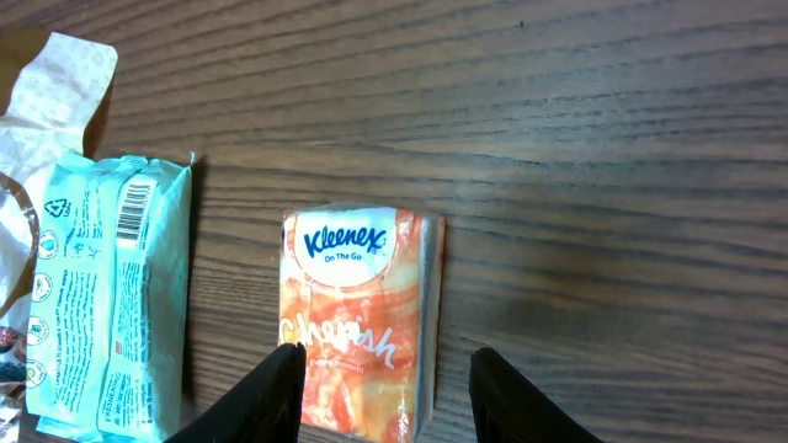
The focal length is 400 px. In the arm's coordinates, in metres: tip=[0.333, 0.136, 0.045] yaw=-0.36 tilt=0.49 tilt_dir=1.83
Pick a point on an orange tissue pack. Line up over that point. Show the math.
Orange tissue pack: pixel (362, 251)
Where the gripper would land: (412, 338)
Error right in the image: about -0.014 m
Error up in the image: about 0.026 m
Image right, in the arm's axes = (cos(yaw), sin(yaw)) = (cos(-0.36), sin(-0.36)) = (0.936, -0.352)
Image up, in the arm's axes = (-sin(yaw), cos(yaw)) = (0.352, 0.936)
Move = error right * image right + error up * image up = -0.014 * (0.936, -0.352) + 0.026 * (0.352, 0.936) = (-0.004, 0.029) m
Goal = tip + move = (0.333, 0.136) + (-0.004, 0.029) = (0.329, 0.165) m
Length of the move = sqrt((-0.004)^2 + 0.029^2) = 0.029 m
Lined up before the move (within 0.02 m)? 0.029 >= 0.02, so no
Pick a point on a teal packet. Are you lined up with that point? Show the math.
Teal packet: pixel (107, 307)
Where the gripper would land: (412, 338)
Error right in the image: about -0.136 m
Error up in the image: about -0.005 m, after correcting for the viewing angle (in raw pixels, the point is above the landing spot)
Image right, in the arm's axes = (cos(yaw), sin(yaw)) = (cos(-0.36), sin(-0.36)) = (0.936, -0.352)
Image up, in the arm's axes = (-sin(yaw), cos(yaw)) = (0.352, 0.936)
Move = error right * image right + error up * image up = -0.136 * (0.936, -0.352) + (-0.005) * (0.352, 0.936) = (-0.129, 0.043) m
Goal = tip + move = (0.333, 0.136) + (-0.129, 0.043) = (0.204, 0.179) m
Length of the move = sqrt((-0.129)^2 + 0.043^2) = 0.136 m
Lined up (within 0.02 m)? 0.136 >= 0.02, so no
